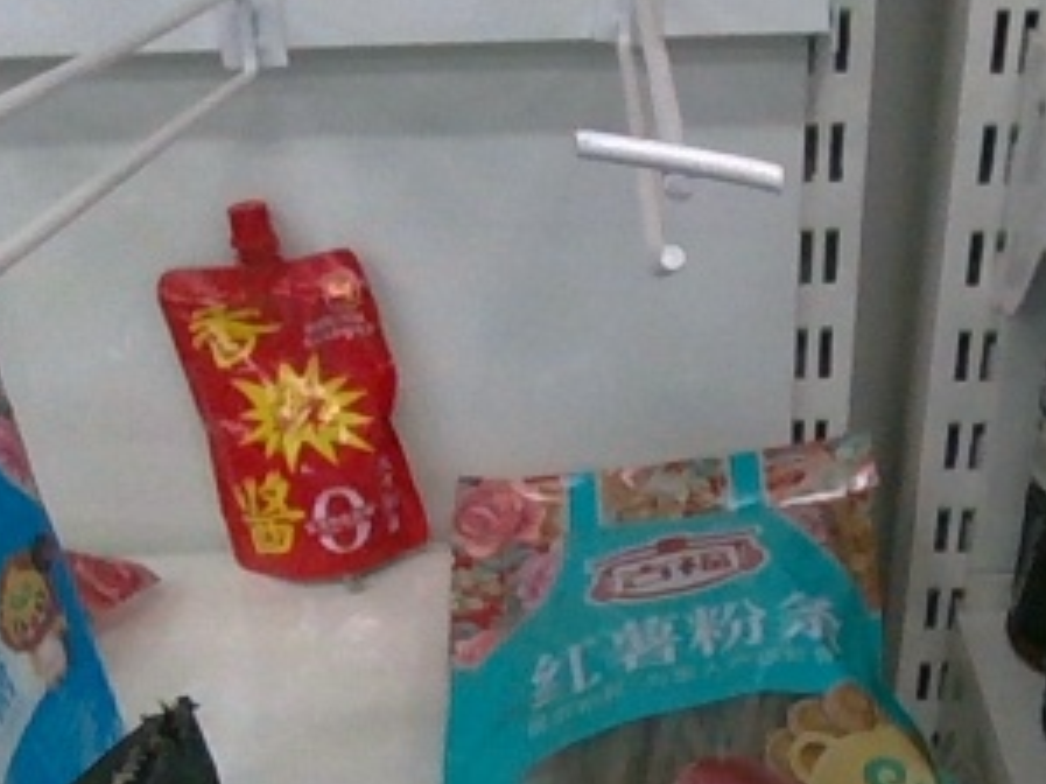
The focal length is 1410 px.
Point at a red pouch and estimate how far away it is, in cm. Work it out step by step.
Location: (278, 334)
Opposite edges: (239, 204), (347, 574)
Size in the image = sqrt((347 - 239)**2 + (574 - 204)**2) = 385 px
Physical size ~ 17.6 cm
Distance from the camera = focal length * physical size / size in the image = 1410 * 17.6 / 385 = 64.5 cm
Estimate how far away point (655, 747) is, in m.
0.501
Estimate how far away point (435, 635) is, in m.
0.631
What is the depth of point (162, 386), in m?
0.649
